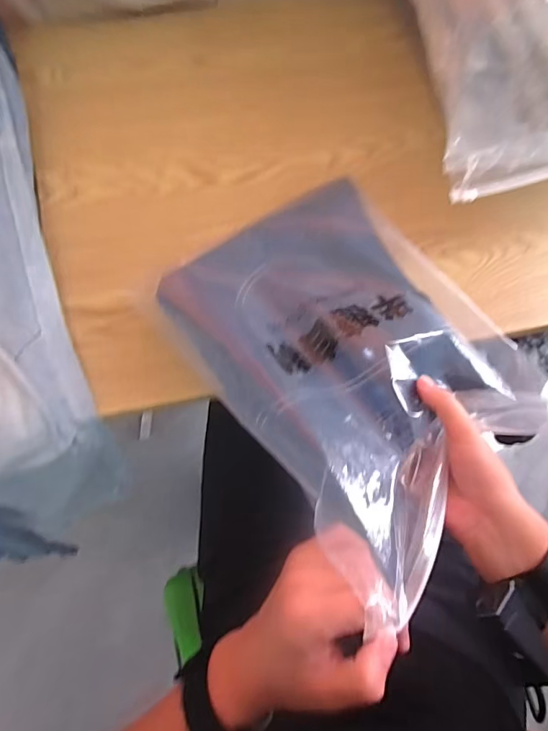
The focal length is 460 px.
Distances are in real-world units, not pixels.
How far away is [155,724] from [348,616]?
0.179m

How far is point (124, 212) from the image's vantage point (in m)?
0.535

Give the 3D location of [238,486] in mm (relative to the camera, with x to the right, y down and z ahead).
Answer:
(-36, 137, 536)

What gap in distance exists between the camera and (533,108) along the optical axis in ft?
1.381

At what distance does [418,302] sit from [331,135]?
0.921 ft

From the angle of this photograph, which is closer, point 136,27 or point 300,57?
point 300,57

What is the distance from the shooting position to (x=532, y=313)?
45.7 centimetres

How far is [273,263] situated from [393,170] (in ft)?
0.743

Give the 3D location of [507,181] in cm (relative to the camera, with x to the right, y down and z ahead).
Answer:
(23.4, -18.4, 42.4)

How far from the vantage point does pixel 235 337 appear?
39.9 cm

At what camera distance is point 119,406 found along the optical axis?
454mm

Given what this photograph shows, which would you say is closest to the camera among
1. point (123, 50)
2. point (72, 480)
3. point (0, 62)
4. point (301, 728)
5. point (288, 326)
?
point (301, 728)

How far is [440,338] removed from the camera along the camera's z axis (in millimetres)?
394

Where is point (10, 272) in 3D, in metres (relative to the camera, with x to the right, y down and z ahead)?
(-0.259, -0.095, 0.491)

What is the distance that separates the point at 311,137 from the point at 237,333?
0.316 m

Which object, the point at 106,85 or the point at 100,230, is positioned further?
the point at 106,85

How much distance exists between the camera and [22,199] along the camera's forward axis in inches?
20.39

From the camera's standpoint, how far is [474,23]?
1.362 ft

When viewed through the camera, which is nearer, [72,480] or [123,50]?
[72,480]

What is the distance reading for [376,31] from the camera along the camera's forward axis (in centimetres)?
59.1

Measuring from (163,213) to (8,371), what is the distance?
230 millimetres

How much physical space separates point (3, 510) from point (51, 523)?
0.079 m

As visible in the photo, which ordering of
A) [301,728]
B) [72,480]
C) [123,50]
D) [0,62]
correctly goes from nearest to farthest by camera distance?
[301,728]
[72,480]
[0,62]
[123,50]
